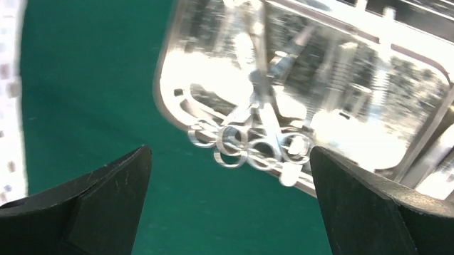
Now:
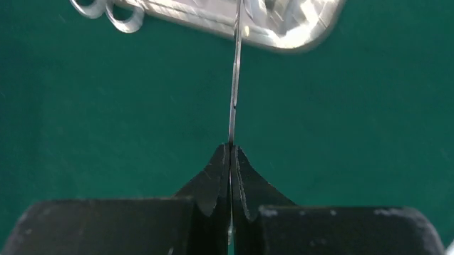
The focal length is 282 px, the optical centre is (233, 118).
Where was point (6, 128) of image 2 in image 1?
hidden
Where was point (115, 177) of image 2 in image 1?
out of view
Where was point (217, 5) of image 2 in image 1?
hidden
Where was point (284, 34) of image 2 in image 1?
hidden
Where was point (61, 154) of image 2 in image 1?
[160, 243]
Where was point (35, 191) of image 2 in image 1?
out of view
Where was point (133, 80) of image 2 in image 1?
[237, 210]
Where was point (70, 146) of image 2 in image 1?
[170, 240]
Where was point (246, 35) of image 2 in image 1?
hidden
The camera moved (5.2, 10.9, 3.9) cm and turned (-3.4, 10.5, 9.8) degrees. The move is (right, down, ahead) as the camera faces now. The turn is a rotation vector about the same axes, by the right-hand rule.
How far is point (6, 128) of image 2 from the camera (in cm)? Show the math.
Same point in image 1: hidden, so can't triangulate
Estimated depth ≈ 27.2 cm
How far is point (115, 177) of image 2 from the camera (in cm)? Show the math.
Same point in image 1: out of view, so can't triangulate
Estimated depth ≈ 28.3 cm
